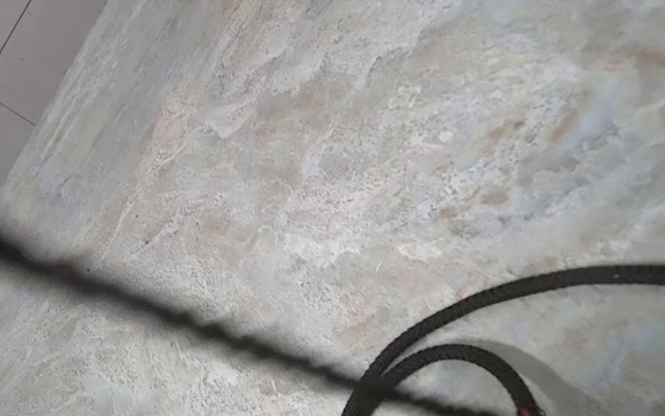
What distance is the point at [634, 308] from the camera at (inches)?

5.2 in or so.

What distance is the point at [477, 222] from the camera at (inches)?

6.7 in or so.

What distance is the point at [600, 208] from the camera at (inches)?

5.9 in or so.

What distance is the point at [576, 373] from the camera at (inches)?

5.2 in or so.

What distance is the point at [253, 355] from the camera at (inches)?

7.9 in or so.

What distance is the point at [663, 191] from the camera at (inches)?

5.6 in or so.

